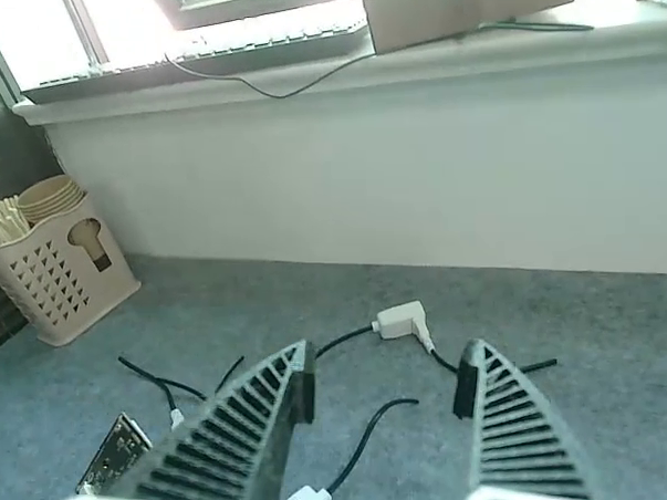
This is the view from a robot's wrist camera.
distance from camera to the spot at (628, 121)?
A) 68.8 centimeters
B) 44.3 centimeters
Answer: B
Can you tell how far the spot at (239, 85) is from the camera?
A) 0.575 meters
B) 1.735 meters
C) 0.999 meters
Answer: A
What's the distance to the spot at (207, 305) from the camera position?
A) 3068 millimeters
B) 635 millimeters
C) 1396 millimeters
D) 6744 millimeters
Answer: B
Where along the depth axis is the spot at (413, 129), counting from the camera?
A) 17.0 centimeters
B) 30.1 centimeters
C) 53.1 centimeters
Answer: C
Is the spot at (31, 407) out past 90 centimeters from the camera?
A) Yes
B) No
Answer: B
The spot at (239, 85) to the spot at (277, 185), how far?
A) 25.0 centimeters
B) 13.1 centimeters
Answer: B
